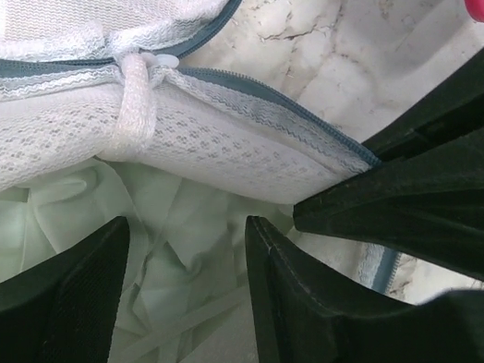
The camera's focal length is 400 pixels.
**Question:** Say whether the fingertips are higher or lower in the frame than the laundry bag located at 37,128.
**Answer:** lower

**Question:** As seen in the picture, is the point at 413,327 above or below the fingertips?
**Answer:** below

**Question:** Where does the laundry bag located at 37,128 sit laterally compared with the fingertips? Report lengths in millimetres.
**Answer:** left by 33 mm

